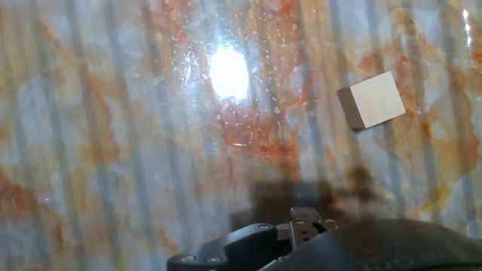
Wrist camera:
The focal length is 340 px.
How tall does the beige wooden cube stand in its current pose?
4.8 cm.
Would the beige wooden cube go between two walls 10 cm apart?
Yep.
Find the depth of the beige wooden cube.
37.9 cm.
